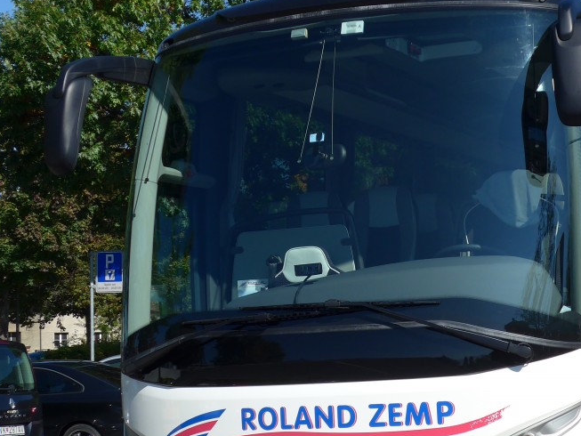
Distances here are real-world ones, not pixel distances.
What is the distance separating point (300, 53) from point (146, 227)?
1210 mm

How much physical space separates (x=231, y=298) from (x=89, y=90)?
4.87 feet

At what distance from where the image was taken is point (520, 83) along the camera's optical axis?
6134mm

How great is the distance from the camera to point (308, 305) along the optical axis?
5.99 meters

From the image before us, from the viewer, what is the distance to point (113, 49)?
76.0ft

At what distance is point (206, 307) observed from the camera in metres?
6.27

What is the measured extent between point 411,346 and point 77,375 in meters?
12.4

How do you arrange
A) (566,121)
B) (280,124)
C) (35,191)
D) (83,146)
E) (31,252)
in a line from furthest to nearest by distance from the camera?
1. (31,252)
2. (35,191)
3. (83,146)
4. (280,124)
5. (566,121)

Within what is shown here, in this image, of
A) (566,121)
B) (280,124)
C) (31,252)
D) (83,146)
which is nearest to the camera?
(566,121)

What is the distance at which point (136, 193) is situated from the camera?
22.5 ft

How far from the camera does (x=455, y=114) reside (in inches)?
243

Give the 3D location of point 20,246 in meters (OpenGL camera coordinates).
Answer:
(-9.81, -1.07, -47.06)

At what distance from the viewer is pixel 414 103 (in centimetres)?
625

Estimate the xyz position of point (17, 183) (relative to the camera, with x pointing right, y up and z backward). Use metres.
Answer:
(-5.41, 0.67, -25.71)

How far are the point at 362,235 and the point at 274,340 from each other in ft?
2.18

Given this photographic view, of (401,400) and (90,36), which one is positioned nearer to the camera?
(401,400)

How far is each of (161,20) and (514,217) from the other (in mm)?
18385

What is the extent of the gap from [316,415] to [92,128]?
1769 centimetres

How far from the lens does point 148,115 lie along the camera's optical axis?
22.9 ft

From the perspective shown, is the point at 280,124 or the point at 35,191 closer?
the point at 280,124

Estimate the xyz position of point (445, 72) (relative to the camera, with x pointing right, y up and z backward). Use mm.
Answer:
(768, 722, -6281)

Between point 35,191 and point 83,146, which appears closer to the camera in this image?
point 83,146

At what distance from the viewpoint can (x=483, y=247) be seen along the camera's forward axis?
19.3 ft
